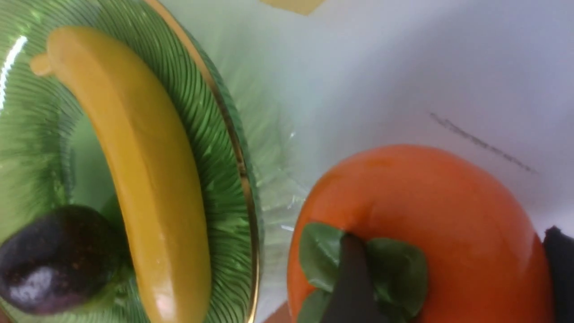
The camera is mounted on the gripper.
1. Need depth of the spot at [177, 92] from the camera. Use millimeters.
184 mm
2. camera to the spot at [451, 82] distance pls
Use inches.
5.4 in
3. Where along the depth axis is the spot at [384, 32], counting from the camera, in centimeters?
14.6 cm
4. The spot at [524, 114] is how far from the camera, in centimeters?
12.9 cm
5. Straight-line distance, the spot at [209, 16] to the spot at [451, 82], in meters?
0.110 m
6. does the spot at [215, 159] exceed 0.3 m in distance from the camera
No
